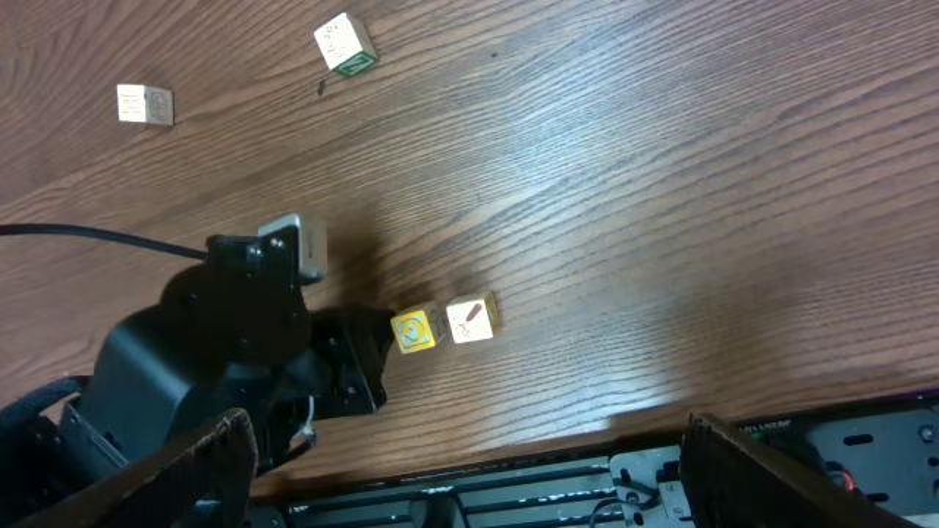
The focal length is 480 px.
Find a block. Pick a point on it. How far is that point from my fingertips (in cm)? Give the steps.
Where the fingertips would meet: at (464, 436), depth ≈ 9.5 cm
Block: at (144, 101), depth ≈ 40.1 cm
Forward = object depth − fingertip depth = 40.1 − 9.5 = 30.6 cm
Right of the fingertips ≈ -27.3 cm
Down from the fingertips ≈ -17.1 cm
Straight-line distance = √(forward² + right² + down²) = √(30.6² + (-27.3)² + (-17.1)²) = 44.4 cm
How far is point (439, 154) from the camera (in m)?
0.370
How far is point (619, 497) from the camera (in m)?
0.352
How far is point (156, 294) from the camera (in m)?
0.471
